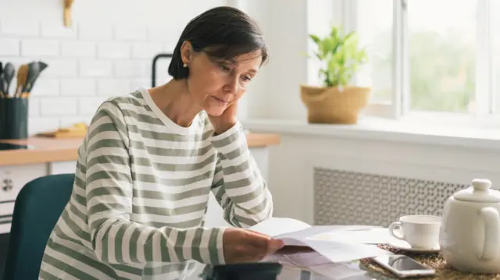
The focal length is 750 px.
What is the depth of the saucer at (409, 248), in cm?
147.8
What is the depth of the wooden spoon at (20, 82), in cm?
290.4
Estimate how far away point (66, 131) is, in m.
3.018
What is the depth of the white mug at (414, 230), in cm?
149.0
